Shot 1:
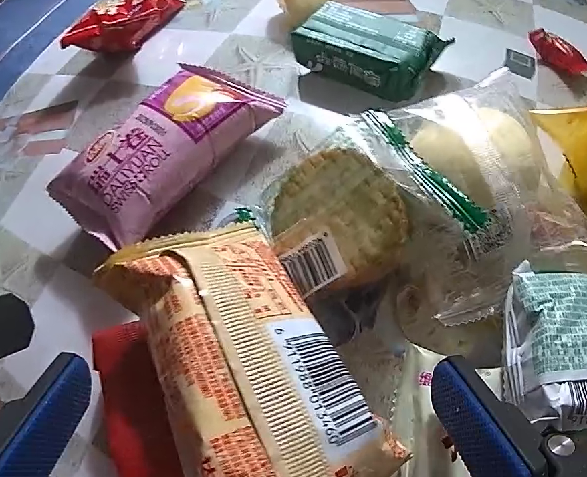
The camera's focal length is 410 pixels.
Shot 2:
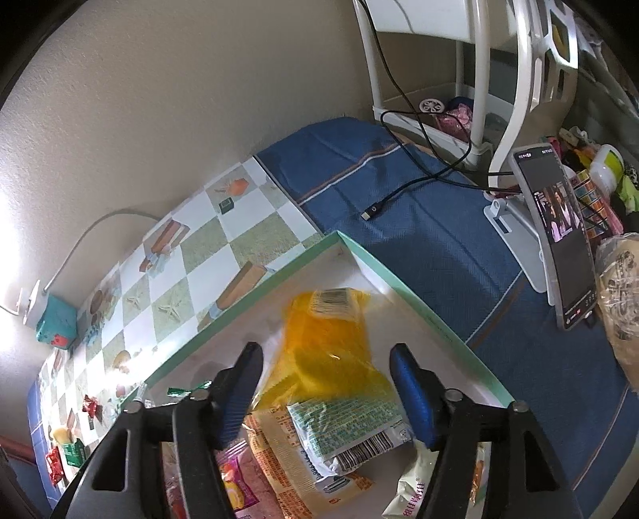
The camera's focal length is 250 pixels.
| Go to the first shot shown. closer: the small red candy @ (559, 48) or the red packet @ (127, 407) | the red packet |
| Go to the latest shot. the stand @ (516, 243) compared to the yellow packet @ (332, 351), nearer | the yellow packet |
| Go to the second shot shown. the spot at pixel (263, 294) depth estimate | 20.0cm |
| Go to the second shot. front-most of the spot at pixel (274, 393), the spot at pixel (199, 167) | the spot at pixel (274, 393) |
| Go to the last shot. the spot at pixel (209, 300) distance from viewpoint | 23.5cm |
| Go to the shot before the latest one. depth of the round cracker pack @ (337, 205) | 14.1cm |
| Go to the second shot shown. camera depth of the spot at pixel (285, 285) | 20.6cm |
